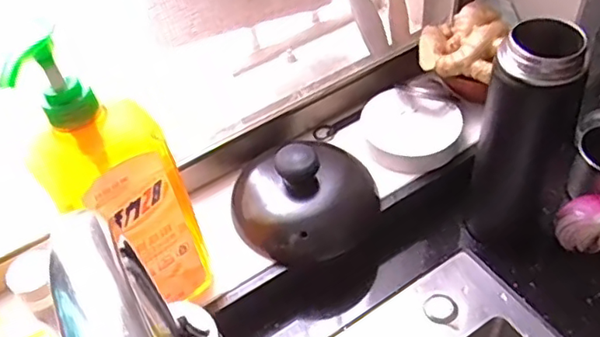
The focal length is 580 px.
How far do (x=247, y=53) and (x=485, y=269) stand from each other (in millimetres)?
444

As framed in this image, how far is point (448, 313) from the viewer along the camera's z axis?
55.7 cm

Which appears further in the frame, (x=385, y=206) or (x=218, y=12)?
(x=385, y=206)

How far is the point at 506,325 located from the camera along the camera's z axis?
0.55 m

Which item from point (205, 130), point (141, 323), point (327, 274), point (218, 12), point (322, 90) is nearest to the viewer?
point (141, 323)

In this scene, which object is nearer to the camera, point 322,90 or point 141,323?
point 141,323

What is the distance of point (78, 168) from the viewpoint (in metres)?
0.41

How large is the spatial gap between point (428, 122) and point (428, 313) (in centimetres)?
20.4

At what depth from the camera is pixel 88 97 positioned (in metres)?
0.39

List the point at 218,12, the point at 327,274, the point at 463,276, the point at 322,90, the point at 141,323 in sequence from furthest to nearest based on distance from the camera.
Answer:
the point at 327,274, the point at 322,90, the point at 463,276, the point at 218,12, the point at 141,323

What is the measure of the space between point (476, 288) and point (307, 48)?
42.2 centimetres

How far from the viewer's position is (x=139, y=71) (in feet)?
2.60

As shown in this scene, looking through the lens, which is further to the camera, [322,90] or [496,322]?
[322,90]

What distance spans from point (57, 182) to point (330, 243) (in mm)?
269

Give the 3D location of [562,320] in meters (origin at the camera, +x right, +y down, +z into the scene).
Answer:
(0.247, 0.143, 0.540)

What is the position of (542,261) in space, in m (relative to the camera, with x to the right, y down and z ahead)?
(0.242, 0.093, 0.573)

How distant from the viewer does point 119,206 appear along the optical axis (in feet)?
1.35

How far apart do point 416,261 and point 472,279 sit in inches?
2.23

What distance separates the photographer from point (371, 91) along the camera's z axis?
661mm

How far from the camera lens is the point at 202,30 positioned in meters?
0.51

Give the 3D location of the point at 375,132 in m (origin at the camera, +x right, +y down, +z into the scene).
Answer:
(0.081, -0.039, 0.622)

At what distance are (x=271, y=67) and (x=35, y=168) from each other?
48.2cm

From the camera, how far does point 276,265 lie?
54.7cm
